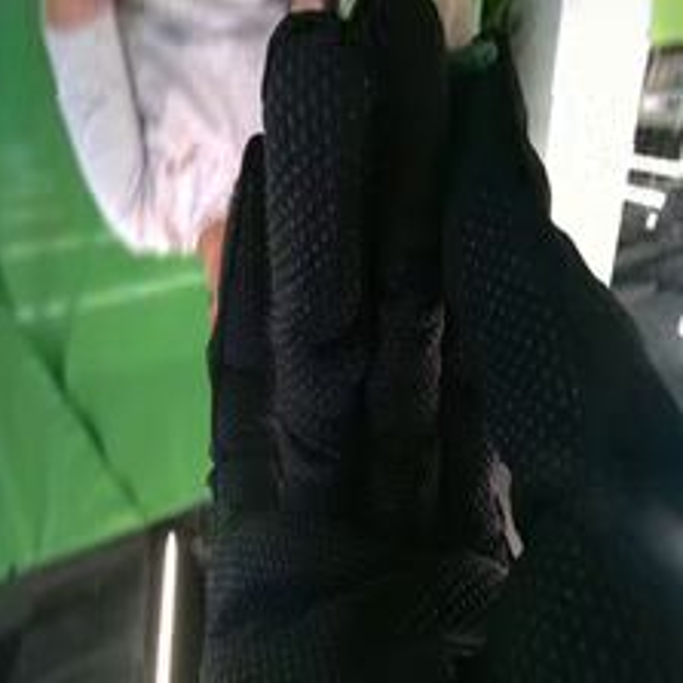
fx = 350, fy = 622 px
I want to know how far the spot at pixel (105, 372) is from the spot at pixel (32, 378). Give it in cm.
19.2 centimetres

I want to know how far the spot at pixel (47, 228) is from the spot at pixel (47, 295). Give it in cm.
12.0 centimetres

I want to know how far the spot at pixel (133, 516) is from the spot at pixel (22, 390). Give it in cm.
43.6 centimetres

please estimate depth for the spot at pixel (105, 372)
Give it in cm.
118.4 centimetres

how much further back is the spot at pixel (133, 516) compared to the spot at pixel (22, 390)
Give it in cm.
25.7 centimetres

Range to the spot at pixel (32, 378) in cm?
108.7 centimetres

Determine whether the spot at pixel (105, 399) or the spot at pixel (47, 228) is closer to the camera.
the spot at pixel (47, 228)

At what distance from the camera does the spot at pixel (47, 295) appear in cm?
106.2 centimetres

